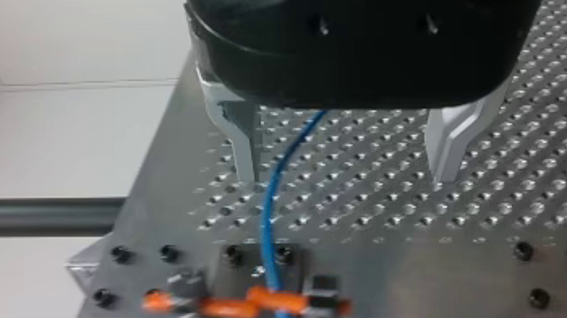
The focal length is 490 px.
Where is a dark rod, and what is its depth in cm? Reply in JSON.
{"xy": [18, 218], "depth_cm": 37.9}
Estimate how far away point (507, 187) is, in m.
0.331
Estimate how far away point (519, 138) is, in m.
0.365
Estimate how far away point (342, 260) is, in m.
0.295
